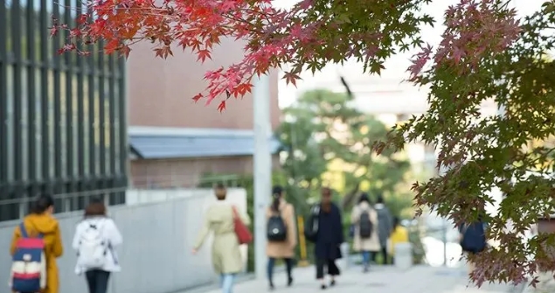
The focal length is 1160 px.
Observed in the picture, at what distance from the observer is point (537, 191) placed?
6.07 m

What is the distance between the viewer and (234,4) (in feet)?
17.2

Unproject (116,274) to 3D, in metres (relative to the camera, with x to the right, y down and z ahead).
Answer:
(-2.12, 1.68, 15.29)

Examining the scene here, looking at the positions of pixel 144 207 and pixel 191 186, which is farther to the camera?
pixel 191 186

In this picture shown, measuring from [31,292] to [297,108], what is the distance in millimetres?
33945

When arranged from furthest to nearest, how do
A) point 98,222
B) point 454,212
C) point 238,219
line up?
point 238,219, point 98,222, point 454,212

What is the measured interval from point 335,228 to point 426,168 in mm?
37421

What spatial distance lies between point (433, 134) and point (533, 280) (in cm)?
102

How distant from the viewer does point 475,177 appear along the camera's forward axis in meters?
6.04

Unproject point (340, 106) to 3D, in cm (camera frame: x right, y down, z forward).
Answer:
(245, -156, 4503)

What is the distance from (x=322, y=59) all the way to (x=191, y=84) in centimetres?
2257

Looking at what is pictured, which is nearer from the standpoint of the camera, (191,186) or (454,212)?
(454,212)

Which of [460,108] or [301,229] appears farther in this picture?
[301,229]

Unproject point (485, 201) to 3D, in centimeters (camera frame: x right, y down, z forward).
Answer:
(108, 29, 602)

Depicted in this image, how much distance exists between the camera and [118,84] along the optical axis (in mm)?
28531

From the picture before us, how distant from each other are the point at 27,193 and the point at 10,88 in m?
2.35

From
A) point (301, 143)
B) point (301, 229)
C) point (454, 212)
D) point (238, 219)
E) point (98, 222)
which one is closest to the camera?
point (454, 212)

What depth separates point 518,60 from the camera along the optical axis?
21.4 ft

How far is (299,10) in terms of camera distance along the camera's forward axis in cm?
543

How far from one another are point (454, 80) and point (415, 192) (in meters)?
0.75

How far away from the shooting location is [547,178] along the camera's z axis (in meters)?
6.29

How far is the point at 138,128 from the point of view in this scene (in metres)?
38.4

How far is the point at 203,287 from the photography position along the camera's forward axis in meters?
18.4
